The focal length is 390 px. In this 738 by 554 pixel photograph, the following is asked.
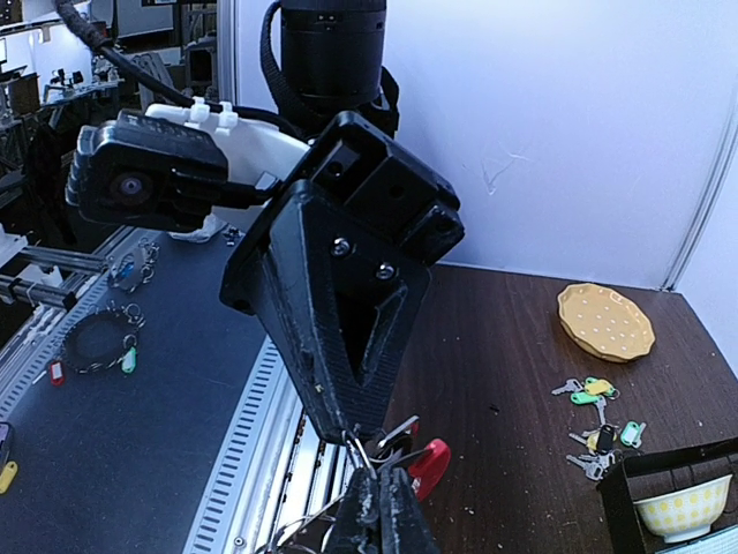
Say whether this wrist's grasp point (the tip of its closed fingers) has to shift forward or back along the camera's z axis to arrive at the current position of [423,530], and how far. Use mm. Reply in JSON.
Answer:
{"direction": "back", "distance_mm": 30}

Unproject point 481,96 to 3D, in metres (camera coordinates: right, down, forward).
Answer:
(0.188, -0.311, 0.624)

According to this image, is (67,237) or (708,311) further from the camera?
(67,237)

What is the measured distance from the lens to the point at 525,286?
2.286ft

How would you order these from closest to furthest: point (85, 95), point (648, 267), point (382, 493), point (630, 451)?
point (382, 493) < point (630, 451) < point (648, 267) < point (85, 95)

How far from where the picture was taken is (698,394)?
0.481m

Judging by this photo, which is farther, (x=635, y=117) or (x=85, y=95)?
(x=85, y=95)

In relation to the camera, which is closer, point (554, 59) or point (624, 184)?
point (554, 59)

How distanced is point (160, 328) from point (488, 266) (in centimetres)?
64.6

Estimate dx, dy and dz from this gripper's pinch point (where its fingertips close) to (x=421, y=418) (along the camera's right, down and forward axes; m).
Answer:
(0.056, 0.123, 0.365)

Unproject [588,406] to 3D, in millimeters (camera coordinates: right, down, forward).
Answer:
(302, 188, 474)

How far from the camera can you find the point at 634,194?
0.681 m

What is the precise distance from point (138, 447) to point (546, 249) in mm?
803

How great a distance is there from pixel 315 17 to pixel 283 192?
8.5 cm

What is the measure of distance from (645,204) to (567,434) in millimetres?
545

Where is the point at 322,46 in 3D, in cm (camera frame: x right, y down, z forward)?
(-2.5, -10.7, 16.3)

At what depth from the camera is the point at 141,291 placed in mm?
595

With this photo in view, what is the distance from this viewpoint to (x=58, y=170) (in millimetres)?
1517

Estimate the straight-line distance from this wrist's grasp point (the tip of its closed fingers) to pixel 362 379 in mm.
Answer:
37

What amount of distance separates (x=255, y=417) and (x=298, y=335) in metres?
0.371

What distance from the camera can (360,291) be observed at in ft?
0.484

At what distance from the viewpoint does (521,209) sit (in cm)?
73.8

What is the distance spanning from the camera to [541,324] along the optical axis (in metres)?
0.613

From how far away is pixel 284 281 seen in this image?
0.420ft

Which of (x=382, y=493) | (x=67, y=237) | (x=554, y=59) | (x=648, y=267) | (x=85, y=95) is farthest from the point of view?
(x=85, y=95)

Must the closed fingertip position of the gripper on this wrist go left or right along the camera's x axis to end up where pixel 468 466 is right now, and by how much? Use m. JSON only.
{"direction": "right", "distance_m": 0.107}

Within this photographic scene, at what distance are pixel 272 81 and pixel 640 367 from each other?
0.659m
